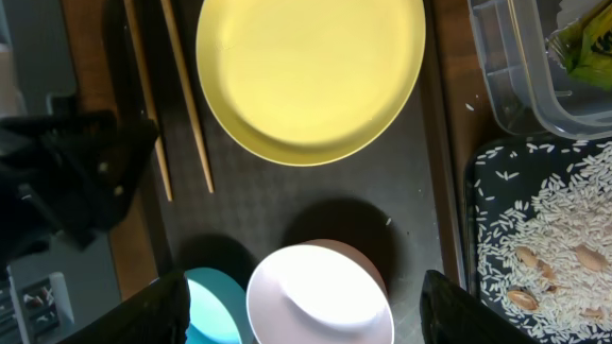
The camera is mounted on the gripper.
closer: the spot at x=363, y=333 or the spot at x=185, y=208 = The spot at x=363, y=333
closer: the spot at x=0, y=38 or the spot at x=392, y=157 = The spot at x=392, y=157
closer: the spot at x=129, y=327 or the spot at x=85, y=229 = The spot at x=129, y=327
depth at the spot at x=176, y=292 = 9 cm
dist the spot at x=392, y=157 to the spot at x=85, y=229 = 22 cm
